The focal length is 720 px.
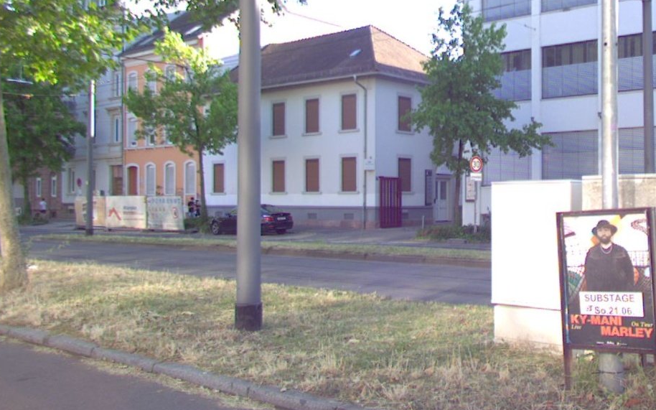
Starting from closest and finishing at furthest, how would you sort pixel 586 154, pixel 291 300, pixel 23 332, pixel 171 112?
pixel 23 332
pixel 291 300
pixel 586 154
pixel 171 112

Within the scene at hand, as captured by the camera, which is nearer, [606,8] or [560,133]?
[606,8]

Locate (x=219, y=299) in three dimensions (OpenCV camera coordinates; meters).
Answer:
(-1.35, 1.17, 9.71)

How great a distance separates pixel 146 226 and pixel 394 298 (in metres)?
32.0

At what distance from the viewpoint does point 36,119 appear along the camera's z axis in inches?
2042

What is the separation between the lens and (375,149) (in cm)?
3707

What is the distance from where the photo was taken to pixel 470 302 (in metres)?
10.9

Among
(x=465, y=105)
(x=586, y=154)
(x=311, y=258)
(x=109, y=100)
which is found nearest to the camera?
(x=311, y=258)

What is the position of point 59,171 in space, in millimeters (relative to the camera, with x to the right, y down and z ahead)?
(-18151, -2305, 53966)

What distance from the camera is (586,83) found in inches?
1125

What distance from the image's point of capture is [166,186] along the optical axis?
50.9 m

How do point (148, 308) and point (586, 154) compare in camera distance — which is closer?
point (148, 308)

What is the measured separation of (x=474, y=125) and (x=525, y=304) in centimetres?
1651

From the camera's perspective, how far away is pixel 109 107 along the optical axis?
5569 centimetres

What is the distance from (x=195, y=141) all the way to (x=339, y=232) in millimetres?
9454

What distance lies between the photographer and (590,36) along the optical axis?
92.9 ft

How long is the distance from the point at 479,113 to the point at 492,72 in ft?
6.57

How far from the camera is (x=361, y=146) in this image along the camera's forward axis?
37743mm

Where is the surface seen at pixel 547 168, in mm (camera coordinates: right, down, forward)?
(9464, -1540, 29880)

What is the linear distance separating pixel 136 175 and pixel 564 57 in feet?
109

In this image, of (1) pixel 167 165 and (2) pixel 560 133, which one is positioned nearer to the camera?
(2) pixel 560 133

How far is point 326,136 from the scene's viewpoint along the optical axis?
39.6 m

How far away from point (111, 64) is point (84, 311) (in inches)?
145
